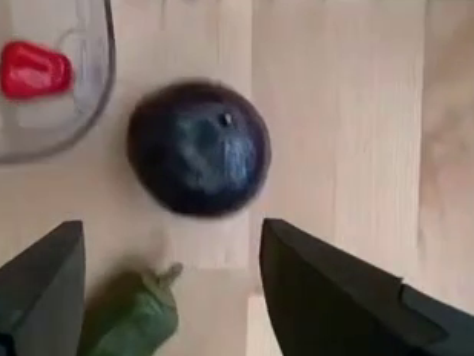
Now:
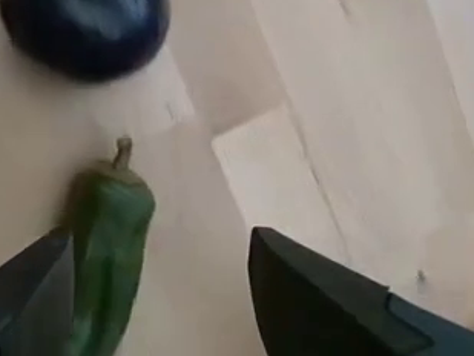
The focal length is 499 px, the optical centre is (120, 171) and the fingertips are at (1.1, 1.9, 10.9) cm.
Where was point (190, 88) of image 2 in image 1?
[252, 248]
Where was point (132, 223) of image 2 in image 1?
[150, 336]
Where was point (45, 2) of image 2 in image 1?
[167, 140]
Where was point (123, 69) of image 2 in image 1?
[203, 213]
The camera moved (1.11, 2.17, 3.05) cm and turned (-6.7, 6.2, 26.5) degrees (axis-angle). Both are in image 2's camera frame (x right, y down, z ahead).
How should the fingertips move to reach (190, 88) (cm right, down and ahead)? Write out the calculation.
In image 1: (252, 248)
Lens distortion: small
With the camera's turn undone = (252, 248) rotated by (6.7, -6.2, -26.5) degrees = (204, 137)
Parallax in y = 137 - 88 = 49 px
Pixels from centre = 137 - 171 = -34 px
Depth = (focal length · move down - pixels from centre · move ahead) / parallax = (499 · 2.17 - (-34) · 3.05) / 49 = (1082.83 - (-103.7)) / 49 = 1186.53 / 49 = 24.2 cm
Right of the camera = (x - centre x) · depth / focal length = (190 - 120) · 24.2 / 499 = 3.4 cm
Down from the camera = (y - centre y) · depth / focal length = (88 - 171) · 24.2 / 499 = -4.0 cm
From the fingertips = (right, down, depth) - fingertips = (3.4, -4.0, 24.2) - (1.1, 1.9, 10.9) = (2.3, -5.9, 13.3) cm
Between the fingers? no
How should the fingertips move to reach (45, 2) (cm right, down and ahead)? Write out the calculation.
In image 1: (167, 140)
Lens distortion: small
With the camera's turn undone = (167, 140) rotated by (6.7, -6.2, -26.5) degrees = (83, 77)
Parallax in y = 77 - 2 = 75 px
Pixels from centre = 77 - 171 = -94 px
Depth = (focal length · move down - pixels from centre · move ahead) / parallax = (499 · 2.17 - (-94) · 3.05) / 75 = (1082.83 - (-286.7)) / 75 = 1369.53 / 75 = 18.3 cm
Right of the camera = (x - centre x) · depth / focal length = (45 - 120) · 18.3 / 499 = -2.8 cm
Down from the camera = (y - centre y) · depth / focal length = (2 - 171) · 18.3 / 499 = -6.2 cm
From the fingertips = (right, down, depth) - fingertips = (-2.8, -6.2, 18.3) - (1.1, 1.9, 10.9) = (-3.9, -8.1, 7.4) cm
Between the fingers? no
